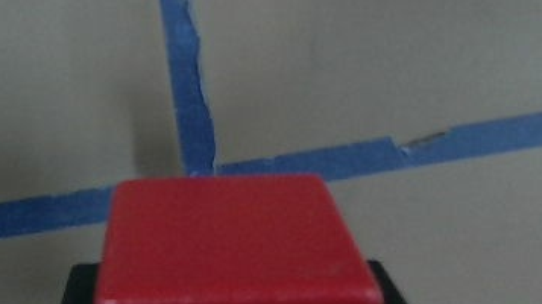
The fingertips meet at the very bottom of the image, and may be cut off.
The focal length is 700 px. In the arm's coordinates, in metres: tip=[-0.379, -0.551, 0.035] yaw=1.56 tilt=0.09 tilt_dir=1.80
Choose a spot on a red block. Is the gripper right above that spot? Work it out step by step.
Red block: at (237, 300)
Where the gripper would land: (224, 301)
Offset right in the picture ≈ -0.002 m
Offset up in the picture ≈ 0.017 m
Picture right, in the arm's axes = (cos(yaw), sin(yaw)) = (cos(1.56), sin(1.56)) = (0.011, 1.000)
Picture up, in the arm's axes = (-sin(yaw), cos(yaw)) = (-1.000, 0.011)
Move = offset right · picture right + offset up · picture up = -0.002 · (0.011, 1.000) + 0.017 · (-1.000, 0.011) = (-0.017, -0.002) m
Goal = tip + move = (-0.379, -0.551) + (-0.017, -0.002) = (-0.396, -0.553) m
Distance to move = √((-0.017)² + (-0.002)²) = 0.017 m
Lined up (within 0.02 m)? 0.017 < 0.02, so yes
